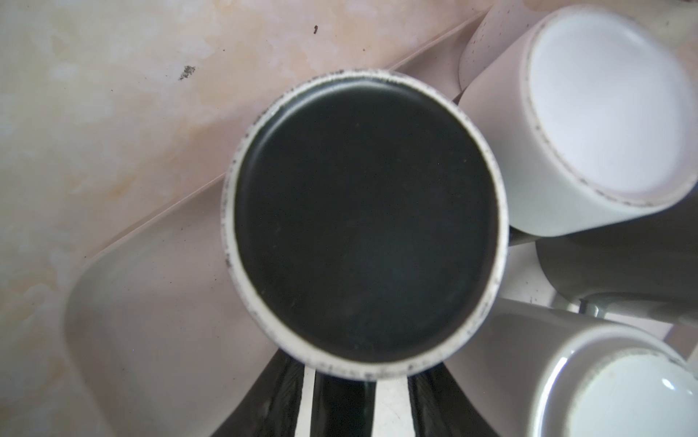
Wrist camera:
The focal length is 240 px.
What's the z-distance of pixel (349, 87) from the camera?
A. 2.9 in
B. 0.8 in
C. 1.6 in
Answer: A.
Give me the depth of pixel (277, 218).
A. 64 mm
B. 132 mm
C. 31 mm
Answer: A.
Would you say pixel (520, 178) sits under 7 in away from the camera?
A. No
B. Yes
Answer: B.
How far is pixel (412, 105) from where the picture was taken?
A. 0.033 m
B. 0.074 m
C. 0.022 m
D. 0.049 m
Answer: B.
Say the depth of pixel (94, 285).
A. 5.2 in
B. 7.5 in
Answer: A.
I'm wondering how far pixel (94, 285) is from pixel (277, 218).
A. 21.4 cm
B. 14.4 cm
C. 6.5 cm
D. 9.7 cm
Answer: B.
